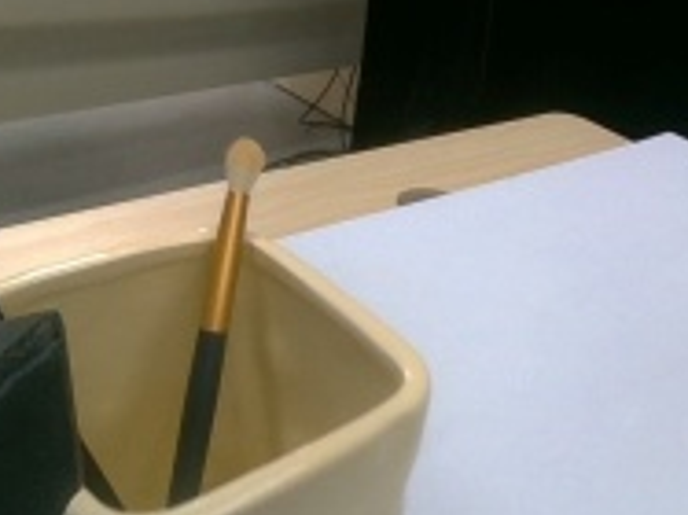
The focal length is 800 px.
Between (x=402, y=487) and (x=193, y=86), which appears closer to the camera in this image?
(x=402, y=487)

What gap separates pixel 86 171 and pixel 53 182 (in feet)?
0.255

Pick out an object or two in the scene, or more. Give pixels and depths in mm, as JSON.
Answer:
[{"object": "gold-handled brush", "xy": [215, 329], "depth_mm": 196}]

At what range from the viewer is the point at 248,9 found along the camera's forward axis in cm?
168.4

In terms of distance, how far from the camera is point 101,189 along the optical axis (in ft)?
5.718

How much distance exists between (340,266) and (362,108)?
113.3 cm

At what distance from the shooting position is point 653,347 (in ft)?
1.251

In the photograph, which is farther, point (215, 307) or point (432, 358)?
point (432, 358)

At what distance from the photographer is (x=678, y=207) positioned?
522 millimetres

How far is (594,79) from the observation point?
1310 mm

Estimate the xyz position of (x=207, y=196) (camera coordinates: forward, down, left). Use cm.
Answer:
(48.9, -3.7, 8.2)

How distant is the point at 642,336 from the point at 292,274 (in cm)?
25.3

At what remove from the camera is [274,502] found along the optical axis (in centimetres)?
13.7

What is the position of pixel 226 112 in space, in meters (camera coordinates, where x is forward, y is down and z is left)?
(1.948, -0.350, 0.282)

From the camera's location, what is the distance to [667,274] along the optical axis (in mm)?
447

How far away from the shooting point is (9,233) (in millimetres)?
427

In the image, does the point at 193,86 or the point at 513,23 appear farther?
the point at 193,86

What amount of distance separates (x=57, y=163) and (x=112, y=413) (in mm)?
1565
